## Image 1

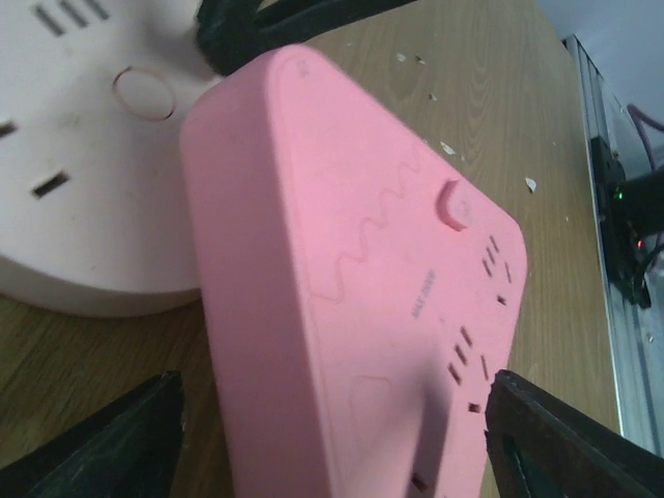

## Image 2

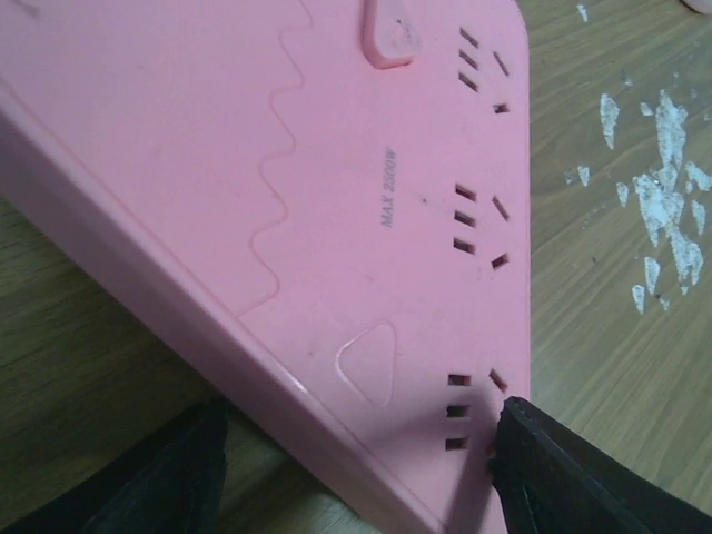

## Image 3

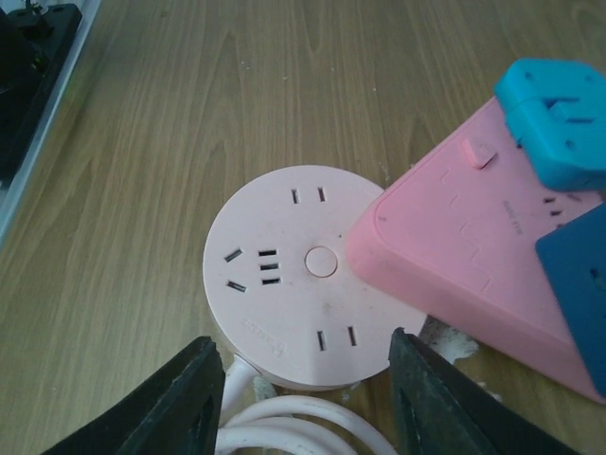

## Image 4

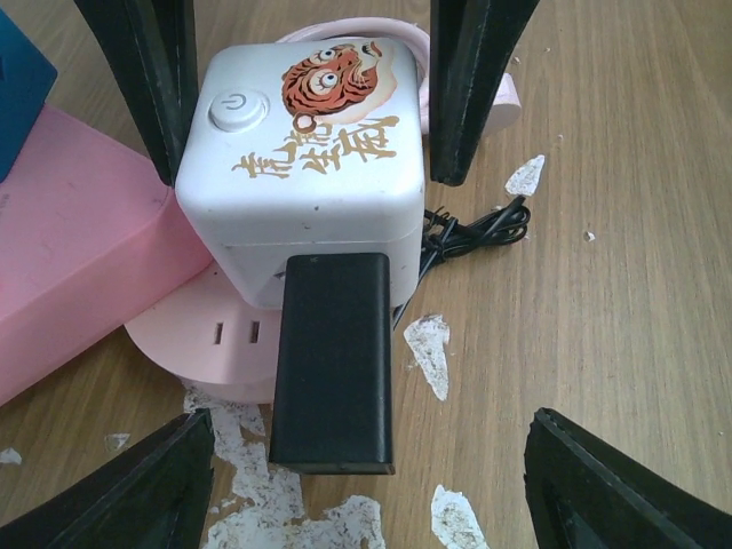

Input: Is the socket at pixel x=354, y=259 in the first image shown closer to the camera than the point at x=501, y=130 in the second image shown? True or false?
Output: true
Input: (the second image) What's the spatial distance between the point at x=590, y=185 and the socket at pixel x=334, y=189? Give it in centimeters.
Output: 15.2
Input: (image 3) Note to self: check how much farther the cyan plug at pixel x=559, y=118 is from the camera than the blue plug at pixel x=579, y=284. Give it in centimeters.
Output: 3.6
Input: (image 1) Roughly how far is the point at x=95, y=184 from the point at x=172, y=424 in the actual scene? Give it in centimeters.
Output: 5.7
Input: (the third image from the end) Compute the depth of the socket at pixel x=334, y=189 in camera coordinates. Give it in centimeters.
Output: 7.5
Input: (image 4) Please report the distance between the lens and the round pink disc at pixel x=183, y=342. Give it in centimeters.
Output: 15.0
